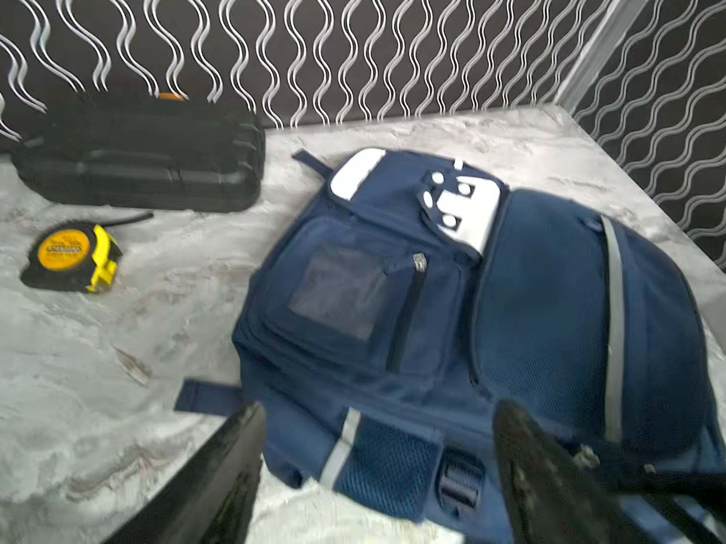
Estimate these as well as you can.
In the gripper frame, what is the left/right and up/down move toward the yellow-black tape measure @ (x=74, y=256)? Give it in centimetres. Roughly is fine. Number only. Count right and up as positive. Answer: [-31, -7]
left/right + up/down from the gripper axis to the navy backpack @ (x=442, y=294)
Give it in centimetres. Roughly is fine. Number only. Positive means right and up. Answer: [6, -10]
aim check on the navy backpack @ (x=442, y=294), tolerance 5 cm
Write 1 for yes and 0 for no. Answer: 0
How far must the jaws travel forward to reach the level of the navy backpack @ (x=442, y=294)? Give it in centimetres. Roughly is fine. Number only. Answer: 19
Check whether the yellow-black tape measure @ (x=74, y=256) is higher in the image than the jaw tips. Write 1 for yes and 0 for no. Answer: 1
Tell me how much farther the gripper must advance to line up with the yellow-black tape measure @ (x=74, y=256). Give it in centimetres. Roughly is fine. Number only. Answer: 22
